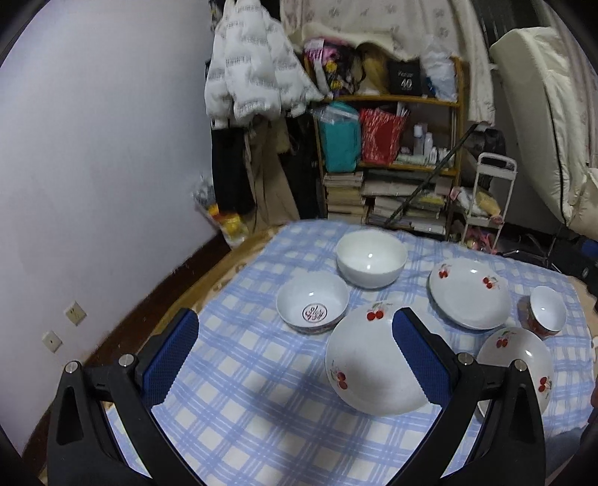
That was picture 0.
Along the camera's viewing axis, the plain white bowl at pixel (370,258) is 18.1 inches out.
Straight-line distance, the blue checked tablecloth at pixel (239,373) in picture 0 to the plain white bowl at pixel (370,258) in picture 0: 13.1 inches.
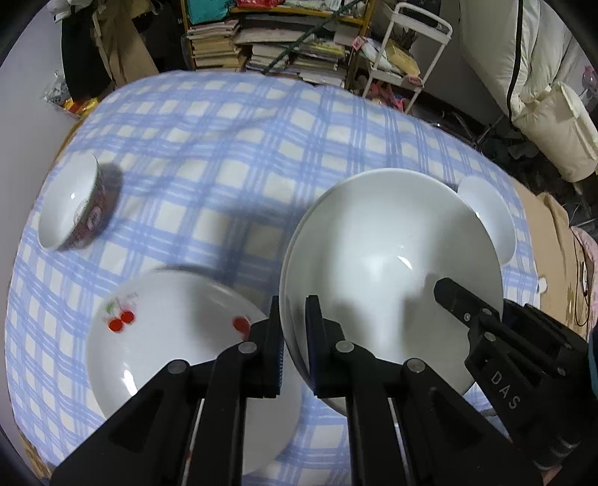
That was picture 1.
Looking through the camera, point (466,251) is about 4.9 inches away.
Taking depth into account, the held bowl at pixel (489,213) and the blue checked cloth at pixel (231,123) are 14.0 inches apart.
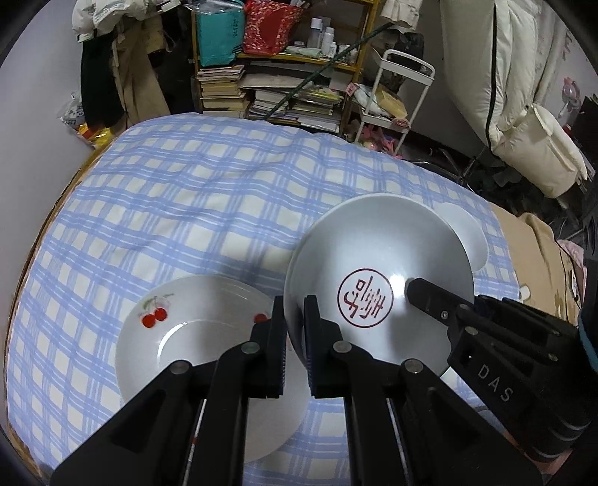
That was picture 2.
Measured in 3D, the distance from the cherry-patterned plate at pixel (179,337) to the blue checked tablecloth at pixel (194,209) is 6.3 inches.
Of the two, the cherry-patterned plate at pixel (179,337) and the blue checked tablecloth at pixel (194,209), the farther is the blue checked tablecloth.
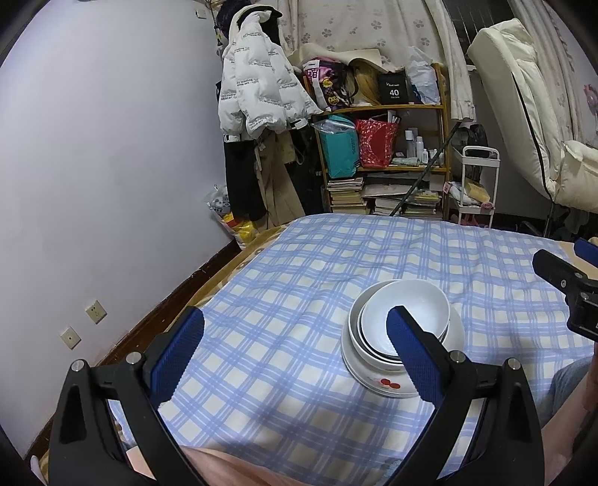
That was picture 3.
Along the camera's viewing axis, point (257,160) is 44.1 inches out.
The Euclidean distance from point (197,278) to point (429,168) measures 54.4 inches.
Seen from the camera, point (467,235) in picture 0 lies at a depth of 37.1 inches.
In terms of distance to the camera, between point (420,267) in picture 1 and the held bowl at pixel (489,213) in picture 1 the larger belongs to the held bowl at pixel (489,213) in picture 1.
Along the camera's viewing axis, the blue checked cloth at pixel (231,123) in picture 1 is 9.9 inches out.
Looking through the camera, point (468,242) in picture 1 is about 4.8 inches away.
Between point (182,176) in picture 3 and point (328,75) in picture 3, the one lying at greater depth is point (182,176) in picture 3.
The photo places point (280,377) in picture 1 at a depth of 2.7 inches.
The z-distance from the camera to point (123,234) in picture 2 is 9.6 inches.
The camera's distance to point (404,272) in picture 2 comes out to 5.8 inches.
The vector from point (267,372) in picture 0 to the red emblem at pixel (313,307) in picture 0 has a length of 5.4 inches.
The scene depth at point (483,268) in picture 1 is 4.5 inches.
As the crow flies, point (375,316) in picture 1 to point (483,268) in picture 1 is 3.3 inches.
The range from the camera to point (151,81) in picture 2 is 25.5 inches.
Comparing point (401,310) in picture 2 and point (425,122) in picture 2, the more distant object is point (425,122) in picture 2.
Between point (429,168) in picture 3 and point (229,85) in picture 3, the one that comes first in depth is point (229,85) in picture 3.
